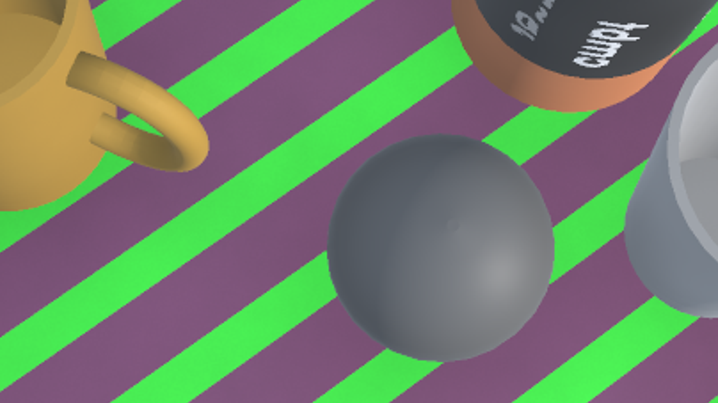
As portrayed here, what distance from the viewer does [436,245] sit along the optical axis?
45.4 cm

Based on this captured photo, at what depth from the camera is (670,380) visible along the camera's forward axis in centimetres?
51.7

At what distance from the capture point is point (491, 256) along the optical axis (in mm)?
456

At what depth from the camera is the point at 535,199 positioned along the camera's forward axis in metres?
0.472

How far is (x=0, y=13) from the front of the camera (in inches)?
20.62
